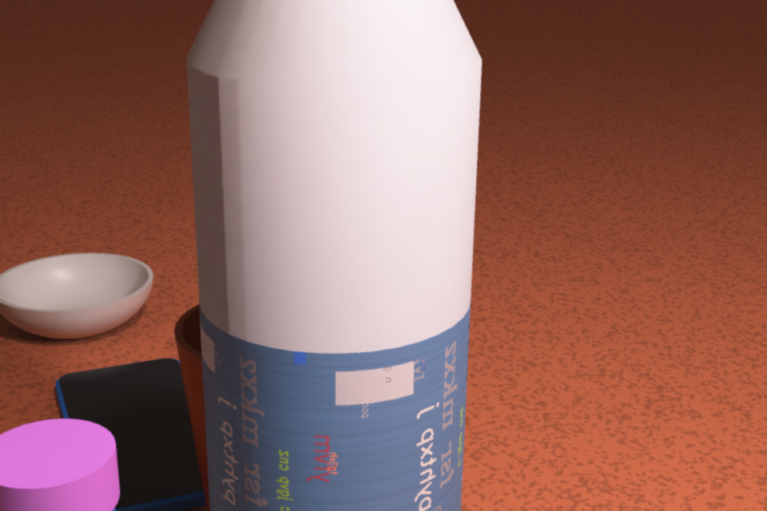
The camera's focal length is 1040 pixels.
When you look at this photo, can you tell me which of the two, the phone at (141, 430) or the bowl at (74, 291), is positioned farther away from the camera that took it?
the bowl

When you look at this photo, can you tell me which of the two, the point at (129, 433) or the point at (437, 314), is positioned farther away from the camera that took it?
the point at (129, 433)

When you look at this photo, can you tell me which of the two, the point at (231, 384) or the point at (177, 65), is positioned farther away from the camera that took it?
the point at (177, 65)

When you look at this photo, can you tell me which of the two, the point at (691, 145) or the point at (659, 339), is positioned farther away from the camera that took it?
the point at (691, 145)

